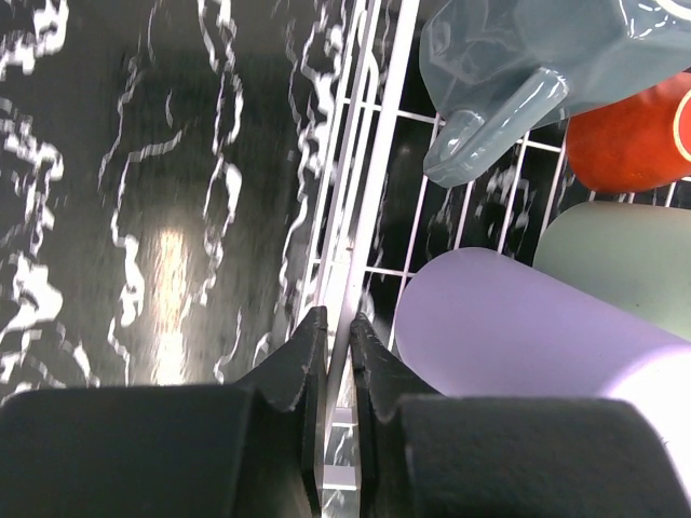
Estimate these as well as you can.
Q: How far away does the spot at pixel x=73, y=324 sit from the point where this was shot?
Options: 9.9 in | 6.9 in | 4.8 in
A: 9.9 in
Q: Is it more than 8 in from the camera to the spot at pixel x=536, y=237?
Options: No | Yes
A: Yes
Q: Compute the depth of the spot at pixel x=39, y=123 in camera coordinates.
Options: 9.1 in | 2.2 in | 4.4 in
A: 9.1 in
